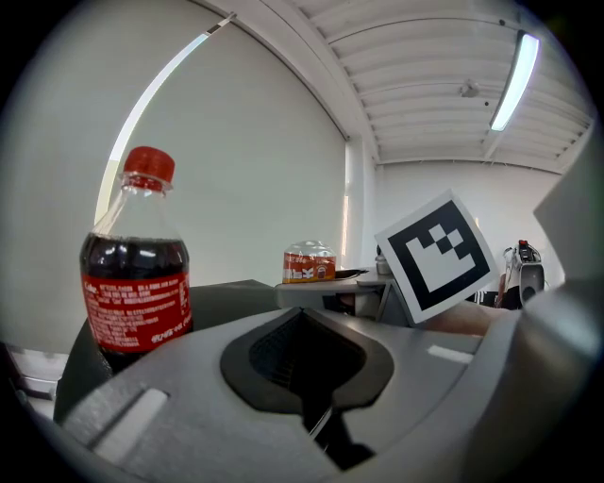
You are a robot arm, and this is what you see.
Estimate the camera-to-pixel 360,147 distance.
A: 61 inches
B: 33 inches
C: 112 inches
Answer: A
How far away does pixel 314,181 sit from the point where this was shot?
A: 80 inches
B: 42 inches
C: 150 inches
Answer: B
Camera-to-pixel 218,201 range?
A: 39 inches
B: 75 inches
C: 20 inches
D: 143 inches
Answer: C
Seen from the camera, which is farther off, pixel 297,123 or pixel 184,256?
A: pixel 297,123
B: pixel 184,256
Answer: A
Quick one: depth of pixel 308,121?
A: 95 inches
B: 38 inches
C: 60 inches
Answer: B
